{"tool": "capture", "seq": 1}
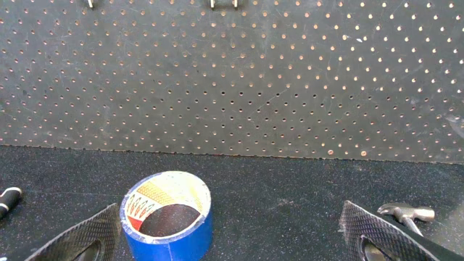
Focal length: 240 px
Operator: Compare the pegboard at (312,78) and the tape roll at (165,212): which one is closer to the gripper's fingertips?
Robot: tape roll
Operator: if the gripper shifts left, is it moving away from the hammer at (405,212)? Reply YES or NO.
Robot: YES.
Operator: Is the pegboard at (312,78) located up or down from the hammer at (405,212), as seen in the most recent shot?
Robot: up
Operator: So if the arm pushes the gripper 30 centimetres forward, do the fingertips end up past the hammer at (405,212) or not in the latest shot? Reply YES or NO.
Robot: YES.
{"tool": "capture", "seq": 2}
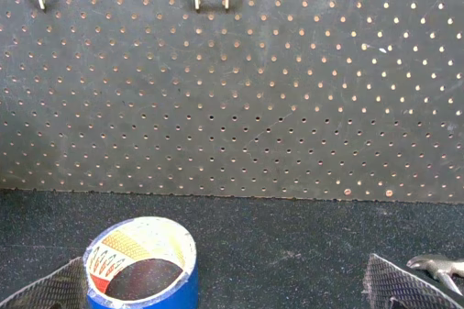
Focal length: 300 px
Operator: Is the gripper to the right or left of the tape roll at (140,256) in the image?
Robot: right
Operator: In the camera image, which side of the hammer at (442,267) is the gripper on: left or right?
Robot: left
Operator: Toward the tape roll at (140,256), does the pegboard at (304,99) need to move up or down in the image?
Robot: down
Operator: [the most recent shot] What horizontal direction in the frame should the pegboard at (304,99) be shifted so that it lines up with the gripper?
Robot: left
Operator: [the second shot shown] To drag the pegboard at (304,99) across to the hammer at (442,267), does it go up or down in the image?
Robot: down
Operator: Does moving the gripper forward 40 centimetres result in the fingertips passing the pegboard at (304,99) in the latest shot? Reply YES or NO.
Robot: YES.
